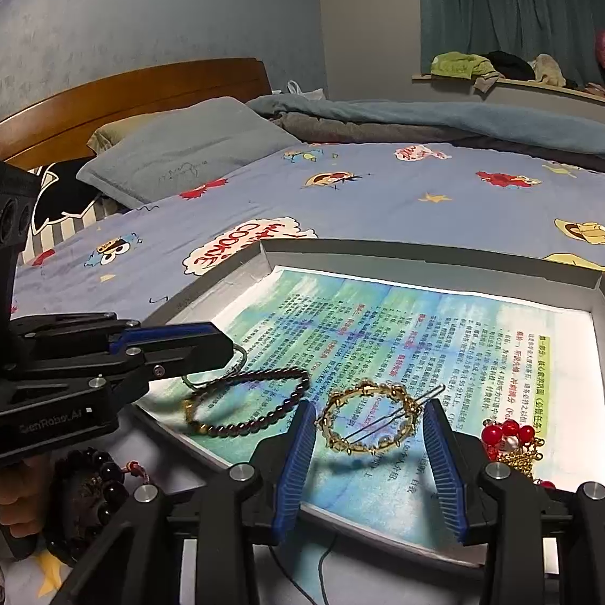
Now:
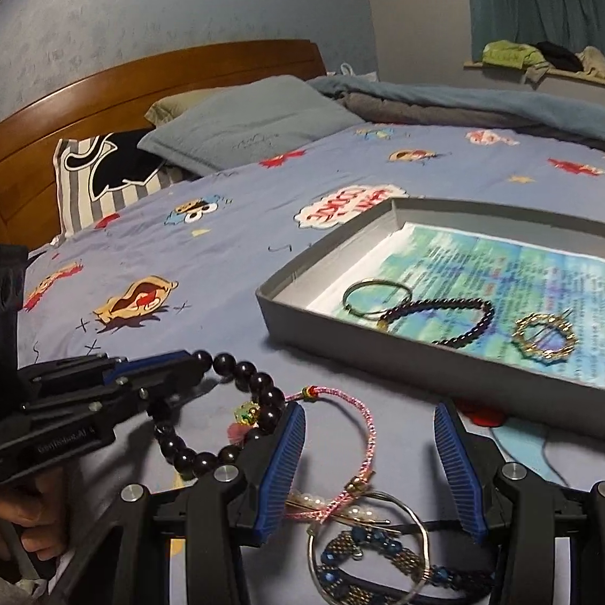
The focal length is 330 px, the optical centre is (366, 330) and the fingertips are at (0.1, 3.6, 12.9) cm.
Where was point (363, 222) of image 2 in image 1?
[225, 270]
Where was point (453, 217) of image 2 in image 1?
[321, 259]
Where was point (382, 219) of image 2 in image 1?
[250, 264]
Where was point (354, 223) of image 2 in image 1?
[214, 274]
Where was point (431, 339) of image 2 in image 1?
[240, 418]
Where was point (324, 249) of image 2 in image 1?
[178, 305]
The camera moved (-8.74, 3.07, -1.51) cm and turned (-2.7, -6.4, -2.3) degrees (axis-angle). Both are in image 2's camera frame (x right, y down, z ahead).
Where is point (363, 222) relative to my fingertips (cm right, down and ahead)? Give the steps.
In image 1: (225, 270)
Lens distortion: too large to triangulate
Estimated depth ≈ 28.5 cm
Right of the camera ≈ -0.3 cm
Down from the camera ≈ -9.7 cm
Offset = (right, down, depth) - fingertips = (-0.3, -9.7, 28.5) - (0.1, 3.6, 12.9) = (-0.4, -13.3, 15.6) cm
Is that point where the fingertips would close? no
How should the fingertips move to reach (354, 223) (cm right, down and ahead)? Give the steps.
In image 1: (214, 274)
Lens distortion: too large to triangulate
Estimated depth ≈ 27.8 cm
Right of the camera ≈ -1.0 cm
Down from the camera ≈ -9.3 cm
Offset = (right, down, depth) - fingertips = (-1.0, -9.3, 27.8) - (0.1, 3.6, 12.9) = (-1.1, -12.9, 14.9) cm
Is that point where the fingertips would close? no
